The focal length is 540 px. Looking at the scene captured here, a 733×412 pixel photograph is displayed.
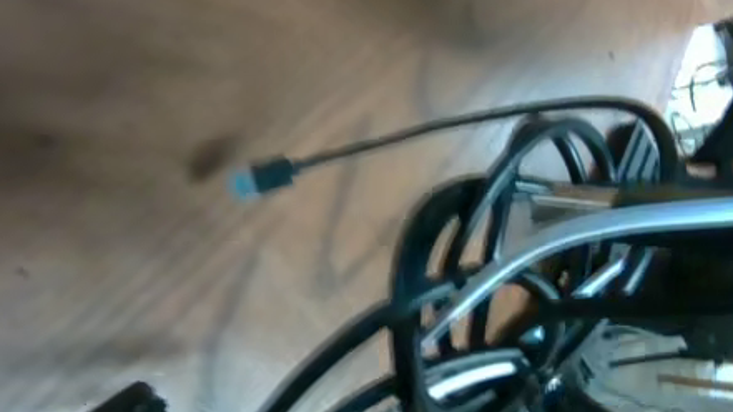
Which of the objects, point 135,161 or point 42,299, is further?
point 135,161

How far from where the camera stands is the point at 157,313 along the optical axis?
238 millimetres

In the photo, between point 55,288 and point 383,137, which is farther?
point 383,137

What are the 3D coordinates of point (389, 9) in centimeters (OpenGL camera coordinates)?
(1.5, 13.1, -36.4)

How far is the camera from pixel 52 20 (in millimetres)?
233

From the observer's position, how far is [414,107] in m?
0.364

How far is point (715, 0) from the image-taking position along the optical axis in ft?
2.423

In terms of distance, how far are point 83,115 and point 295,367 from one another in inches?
6.15

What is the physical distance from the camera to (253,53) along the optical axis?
11.54 inches

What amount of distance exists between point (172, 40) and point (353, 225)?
0.137 m

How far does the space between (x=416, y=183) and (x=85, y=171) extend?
19.6 centimetres

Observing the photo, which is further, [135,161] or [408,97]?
[408,97]

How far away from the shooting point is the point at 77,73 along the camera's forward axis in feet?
0.771

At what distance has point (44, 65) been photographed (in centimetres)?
22.8

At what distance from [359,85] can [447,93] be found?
0.080 m

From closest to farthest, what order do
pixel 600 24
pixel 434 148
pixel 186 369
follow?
pixel 186 369, pixel 434 148, pixel 600 24

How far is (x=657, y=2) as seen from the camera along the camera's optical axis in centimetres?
65.8

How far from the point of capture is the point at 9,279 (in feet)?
0.676

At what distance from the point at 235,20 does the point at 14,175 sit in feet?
0.444

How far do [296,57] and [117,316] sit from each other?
17.0cm

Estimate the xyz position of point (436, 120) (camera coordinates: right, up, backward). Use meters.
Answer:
(0.048, 0.059, -0.376)

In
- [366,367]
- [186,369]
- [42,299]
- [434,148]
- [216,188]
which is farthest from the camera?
[434,148]

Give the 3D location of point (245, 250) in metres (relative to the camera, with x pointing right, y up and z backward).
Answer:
(-0.061, -0.022, -0.270)
